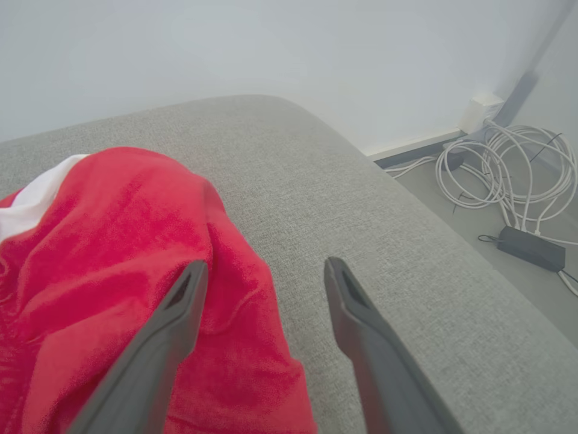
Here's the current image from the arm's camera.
What's the depth of the cushion at x=357, y=199 in this frame? No need to be exact. Don't use digits.
eight inches
What is the distance between the camera and the surface at x=419, y=275? No need to be exact. Don't use digits.
seven inches
Let me know the depth of the surface at x=513, y=327. No need to be exact. Don't use digits.
six inches
what's the real distance the surface at x=528, y=15 to the cushion at x=357, y=199
No need to be exact. Don't use digits.
twenty inches
Is the surface at x=333, y=240 more distant from the camera than 4.1 inches?
yes
Which is nearer to us in this shot, the surface at x=528, y=15 or the surface at x=353, y=22?
the surface at x=353, y=22
Estimate the distance between the camera and the surface at x=545, y=336. No need to be exact. Don't use digits.
six inches
What's the 3D distance the surface at x=233, y=157 to the surface at x=545, y=336? No need to be exact. Don't use digits.
nine inches
